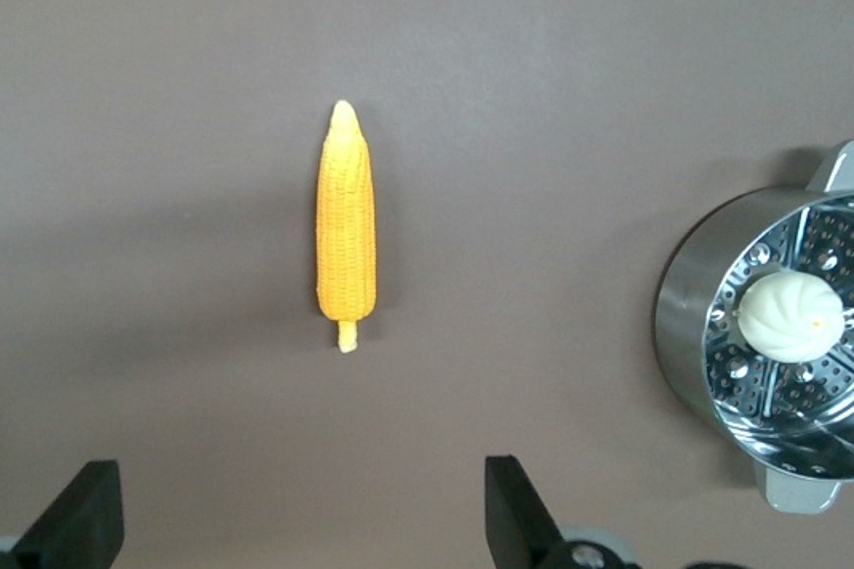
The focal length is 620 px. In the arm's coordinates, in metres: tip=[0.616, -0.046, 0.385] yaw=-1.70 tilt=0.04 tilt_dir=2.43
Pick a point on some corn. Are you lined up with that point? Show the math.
Corn: pixel (347, 250)
Where the gripper would land: (336, 253)
Gap right in the image ~ 0.009 m
Gap up in the image ~ 0.002 m
Image right, in the arm's axes = (cos(yaw), sin(yaw)) = (cos(-1.70), sin(-1.70)) = (-0.129, -0.992)
Image up, in the arm's axes = (-sin(yaw), cos(yaw)) = (0.992, -0.129)
Move = gap right * image right + gap up * image up = 0.009 * (-0.129, -0.992) + 0.002 * (0.992, -0.129) = (0.001, -0.009) m
Target = tip + move = (0.616, -0.046) + (0.001, -0.009) = (0.617, -0.055) m
Length of the move = sqrt(0.001**2 + (-0.009)**2) = 0.009 m
Lined up (within 0.02 m)? 0.009 < 0.02, so yes
